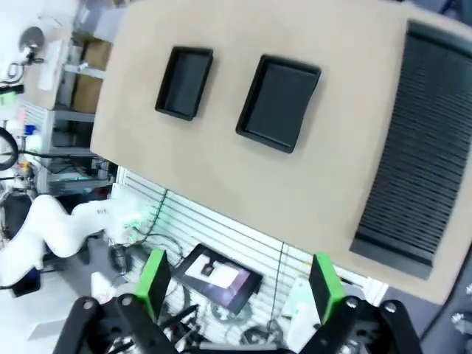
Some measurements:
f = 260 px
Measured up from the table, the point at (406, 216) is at 2 cm.
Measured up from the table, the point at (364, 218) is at 2 cm.
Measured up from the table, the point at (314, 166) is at 0 cm.
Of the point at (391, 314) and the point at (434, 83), the point at (391, 314) is higher.
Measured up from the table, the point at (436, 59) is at 2 cm.
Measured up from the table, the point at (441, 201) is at 2 cm.
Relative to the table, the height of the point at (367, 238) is 3 cm.
